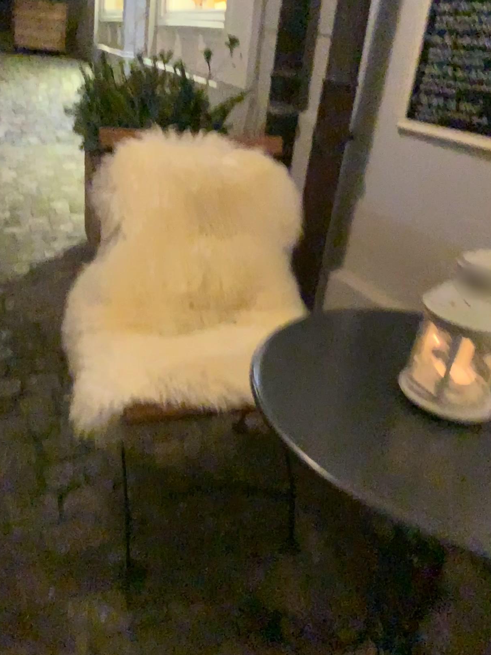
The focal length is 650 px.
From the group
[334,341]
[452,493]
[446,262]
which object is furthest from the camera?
[446,262]

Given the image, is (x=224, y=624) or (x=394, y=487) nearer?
(x=394, y=487)

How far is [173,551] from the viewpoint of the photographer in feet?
4.98

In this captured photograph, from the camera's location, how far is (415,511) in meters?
0.65

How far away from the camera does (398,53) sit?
1892 millimetres

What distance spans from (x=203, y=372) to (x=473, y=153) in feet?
3.11

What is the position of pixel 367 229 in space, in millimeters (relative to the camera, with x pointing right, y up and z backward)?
(394, 317, -2082)

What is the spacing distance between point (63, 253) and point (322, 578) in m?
1.79

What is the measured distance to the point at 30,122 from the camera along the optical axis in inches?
174

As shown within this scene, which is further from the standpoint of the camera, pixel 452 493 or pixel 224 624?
pixel 224 624

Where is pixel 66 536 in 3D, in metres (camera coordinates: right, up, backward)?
(-0.42, -0.49, -1.52)

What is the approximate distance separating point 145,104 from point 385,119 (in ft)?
3.02

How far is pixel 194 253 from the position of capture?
153 cm

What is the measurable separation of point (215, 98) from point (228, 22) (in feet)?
2.39

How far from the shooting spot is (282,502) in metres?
1.69

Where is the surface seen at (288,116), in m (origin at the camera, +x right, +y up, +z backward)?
(0.16, 0.76, -2.33)

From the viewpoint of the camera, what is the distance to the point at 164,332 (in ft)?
4.95

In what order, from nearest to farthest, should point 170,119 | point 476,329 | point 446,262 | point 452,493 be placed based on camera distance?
point 452,493, point 476,329, point 446,262, point 170,119

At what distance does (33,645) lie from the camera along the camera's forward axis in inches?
50.5

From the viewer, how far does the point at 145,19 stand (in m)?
4.60

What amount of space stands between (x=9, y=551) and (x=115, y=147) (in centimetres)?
94

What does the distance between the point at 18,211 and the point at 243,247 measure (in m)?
1.93

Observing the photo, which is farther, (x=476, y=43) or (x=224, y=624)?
(x=476, y=43)
